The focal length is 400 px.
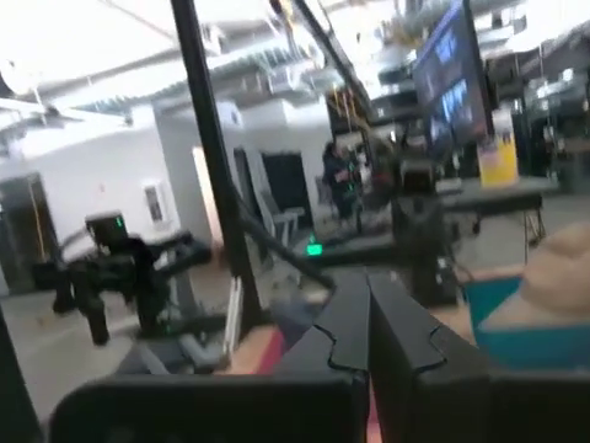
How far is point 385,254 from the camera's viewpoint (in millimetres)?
1115

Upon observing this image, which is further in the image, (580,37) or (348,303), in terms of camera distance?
(580,37)

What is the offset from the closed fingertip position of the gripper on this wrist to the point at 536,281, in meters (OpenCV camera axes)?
(0.283, 0.056, 0.364)

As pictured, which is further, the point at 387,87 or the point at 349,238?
the point at 387,87

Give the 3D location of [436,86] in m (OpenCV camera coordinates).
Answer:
(0.481, -0.455, 1.306)

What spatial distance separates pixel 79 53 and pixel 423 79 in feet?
13.584

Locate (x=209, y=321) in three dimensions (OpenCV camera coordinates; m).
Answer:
(-0.186, 0.221, 0.893)

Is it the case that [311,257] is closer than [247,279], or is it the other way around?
[247,279]

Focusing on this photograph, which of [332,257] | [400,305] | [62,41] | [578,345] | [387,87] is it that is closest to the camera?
[400,305]

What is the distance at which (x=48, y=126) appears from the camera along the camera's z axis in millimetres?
4814

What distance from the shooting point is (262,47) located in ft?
16.149

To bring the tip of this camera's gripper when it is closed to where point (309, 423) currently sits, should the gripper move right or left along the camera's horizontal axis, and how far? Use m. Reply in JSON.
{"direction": "left", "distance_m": 0.018}

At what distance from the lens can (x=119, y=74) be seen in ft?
15.820

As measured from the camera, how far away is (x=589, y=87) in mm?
4527

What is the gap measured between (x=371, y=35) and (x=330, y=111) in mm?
1033

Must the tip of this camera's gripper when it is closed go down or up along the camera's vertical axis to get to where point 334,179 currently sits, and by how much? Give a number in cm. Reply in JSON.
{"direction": "up", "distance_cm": 54.5}

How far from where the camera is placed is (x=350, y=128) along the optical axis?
5.064 meters

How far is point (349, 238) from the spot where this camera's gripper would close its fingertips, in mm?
1121

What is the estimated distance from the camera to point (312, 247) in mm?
1201

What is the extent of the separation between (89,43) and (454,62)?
4.233 metres

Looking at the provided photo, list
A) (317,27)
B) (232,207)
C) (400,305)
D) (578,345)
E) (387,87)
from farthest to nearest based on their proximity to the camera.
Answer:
(387,87)
(317,27)
(232,207)
(578,345)
(400,305)

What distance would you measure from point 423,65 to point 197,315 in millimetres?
1159

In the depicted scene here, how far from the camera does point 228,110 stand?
16.787 ft

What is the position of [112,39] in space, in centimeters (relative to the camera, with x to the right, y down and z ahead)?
(-187.5, -187.7, 427.1)

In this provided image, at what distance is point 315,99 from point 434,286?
15.357 ft

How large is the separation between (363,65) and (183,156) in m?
2.579

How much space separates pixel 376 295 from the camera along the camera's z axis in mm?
88
